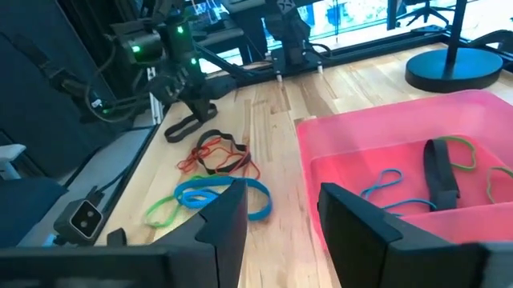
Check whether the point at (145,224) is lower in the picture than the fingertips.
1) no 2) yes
2) yes
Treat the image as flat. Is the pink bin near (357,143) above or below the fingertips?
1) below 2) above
2) above
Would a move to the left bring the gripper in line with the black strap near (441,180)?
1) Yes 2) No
2) No
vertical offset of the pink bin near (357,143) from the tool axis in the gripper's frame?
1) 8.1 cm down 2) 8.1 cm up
1) 8.1 cm down
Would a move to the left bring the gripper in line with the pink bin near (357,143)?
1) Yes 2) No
2) No
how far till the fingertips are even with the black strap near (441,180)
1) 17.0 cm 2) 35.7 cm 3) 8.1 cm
1) 17.0 cm
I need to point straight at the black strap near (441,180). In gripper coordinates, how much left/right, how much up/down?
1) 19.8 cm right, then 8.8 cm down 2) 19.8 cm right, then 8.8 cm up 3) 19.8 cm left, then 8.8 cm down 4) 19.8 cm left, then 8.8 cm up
1) 19.8 cm right, then 8.8 cm down
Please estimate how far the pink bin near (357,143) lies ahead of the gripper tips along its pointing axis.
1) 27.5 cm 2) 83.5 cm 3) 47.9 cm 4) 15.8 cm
1) 27.5 cm
